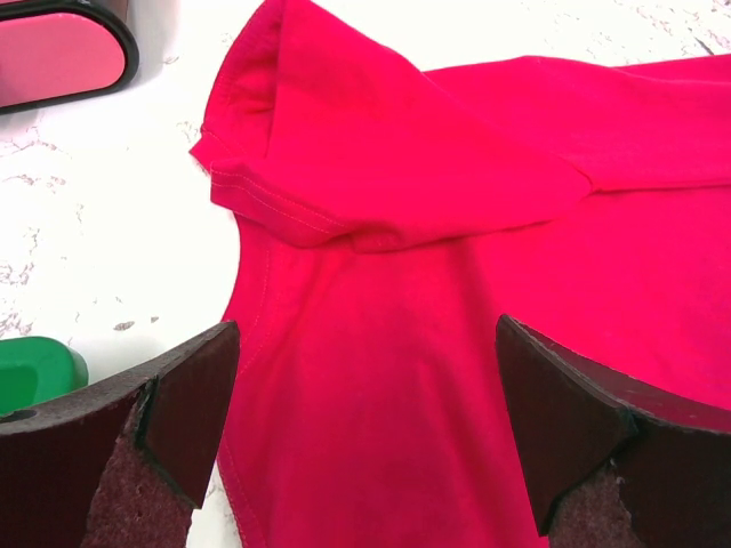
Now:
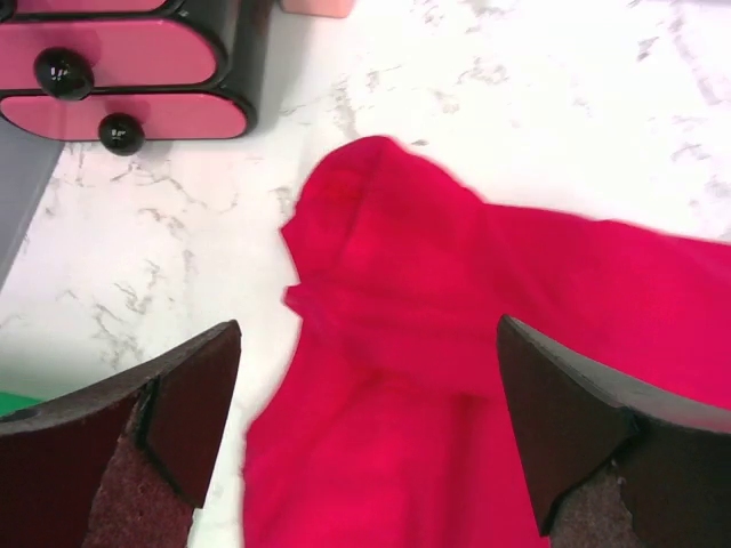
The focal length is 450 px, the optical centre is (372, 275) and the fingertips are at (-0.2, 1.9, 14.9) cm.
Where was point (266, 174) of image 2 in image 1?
[160, 113]
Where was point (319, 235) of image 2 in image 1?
[237, 128]
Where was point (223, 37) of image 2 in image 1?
out of view
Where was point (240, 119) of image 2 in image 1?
[117, 54]
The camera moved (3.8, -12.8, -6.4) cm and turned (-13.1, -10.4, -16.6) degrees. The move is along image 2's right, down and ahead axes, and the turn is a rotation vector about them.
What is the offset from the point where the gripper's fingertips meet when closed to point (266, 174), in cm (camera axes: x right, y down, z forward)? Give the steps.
Match in image 1: (160, 113)
Lens distortion: small
Corrected for the turn = (160, 113) rotated by (13.1, 10.4, 16.6) degrees = (304, -49)
Parallax in y = -49 - 174 = -223 px
Pixels from centre = -49 - 275 = -324 px
Depth = (focal length · move down - pixels from centre · move ahead) / parallax = (450 · (-12.8) - (-324) · (-6.4)) / (-223) = (-5760 - 2073.6) / (-223) = -7833.6 / (-223) = 35.1 cm
Right of the camera = (x - centre x) · depth / focal length = (266 - 372) · 35.1 / 450 = -8.3 cm
Down from the camera = (y - centre y) · depth / focal length = (174 - 275) · 35.1 / 450 = -7.9 cm
Offset = (right, down, depth) - fingertips = (-8.3, -7.9, 35.1) - (-0.2, 1.9, 14.9) = (-8.1, -9.8, 20.2) cm
Between the fingers? no
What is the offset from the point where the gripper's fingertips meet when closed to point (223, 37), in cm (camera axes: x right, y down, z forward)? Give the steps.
Match in image 1: out of view, so can't triangulate
Depth ≈ 26.9 cm
Right of the camera ≈ -9.0 cm
Down from the camera ≈ -14.5 cm
Offset = (right, down, depth) - fingertips = (-9.0, -14.5, 26.9) - (-0.2, 1.9, 14.9) = (-8.8, -16.4, 12.0) cm
Between the fingers? no
